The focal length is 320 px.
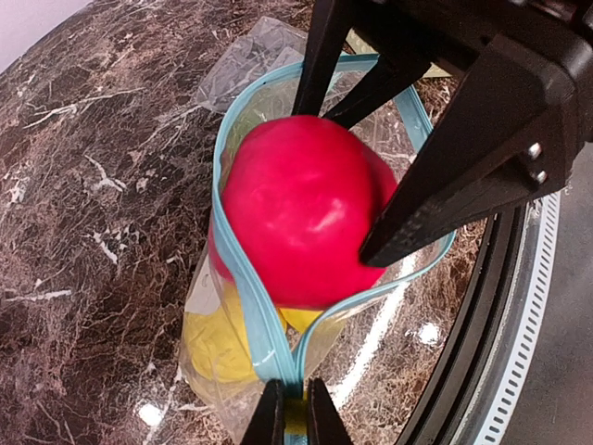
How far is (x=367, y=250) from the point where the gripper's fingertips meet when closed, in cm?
5.1

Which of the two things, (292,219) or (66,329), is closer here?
(292,219)

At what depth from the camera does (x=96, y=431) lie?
0.650ft

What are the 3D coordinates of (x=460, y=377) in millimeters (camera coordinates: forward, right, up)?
(254, 167, -150)

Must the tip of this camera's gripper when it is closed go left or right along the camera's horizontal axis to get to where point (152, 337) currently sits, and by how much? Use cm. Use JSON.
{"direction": "left", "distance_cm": 11.6}

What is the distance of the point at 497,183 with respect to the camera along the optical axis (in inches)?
3.31

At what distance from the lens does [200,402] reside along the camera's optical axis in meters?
0.22

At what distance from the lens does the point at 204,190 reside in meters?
0.29

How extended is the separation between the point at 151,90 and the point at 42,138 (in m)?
0.15

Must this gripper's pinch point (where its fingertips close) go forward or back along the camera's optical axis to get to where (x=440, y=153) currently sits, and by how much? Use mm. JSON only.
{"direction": "back", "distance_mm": 23}

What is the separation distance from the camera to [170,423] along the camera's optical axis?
213mm

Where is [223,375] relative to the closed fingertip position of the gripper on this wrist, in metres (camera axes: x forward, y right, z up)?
(0.112, -0.048, -0.053)

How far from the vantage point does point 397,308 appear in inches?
10.74

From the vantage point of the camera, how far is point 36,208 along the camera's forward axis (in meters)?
0.26

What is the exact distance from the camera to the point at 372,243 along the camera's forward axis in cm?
9.4

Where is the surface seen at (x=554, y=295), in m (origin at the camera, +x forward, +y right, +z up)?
(0.297, 0.337, -0.090)

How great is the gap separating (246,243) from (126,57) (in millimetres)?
392

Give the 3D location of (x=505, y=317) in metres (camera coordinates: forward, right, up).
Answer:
(0.280, 0.236, -0.102)

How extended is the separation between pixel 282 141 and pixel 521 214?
0.38 metres

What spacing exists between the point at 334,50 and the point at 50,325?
1.004 feet

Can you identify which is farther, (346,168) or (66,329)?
(66,329)

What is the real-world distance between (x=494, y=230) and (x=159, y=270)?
1.182 ft

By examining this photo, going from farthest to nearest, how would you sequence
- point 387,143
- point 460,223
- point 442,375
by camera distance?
point 387,143
point 442,375
point 460,223

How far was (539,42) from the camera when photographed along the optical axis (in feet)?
0.14

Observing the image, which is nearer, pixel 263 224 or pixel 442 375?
pixel 263 224

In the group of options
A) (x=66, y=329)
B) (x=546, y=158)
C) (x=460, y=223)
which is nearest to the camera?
(x=546, y=158)

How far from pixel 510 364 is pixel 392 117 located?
0.32m
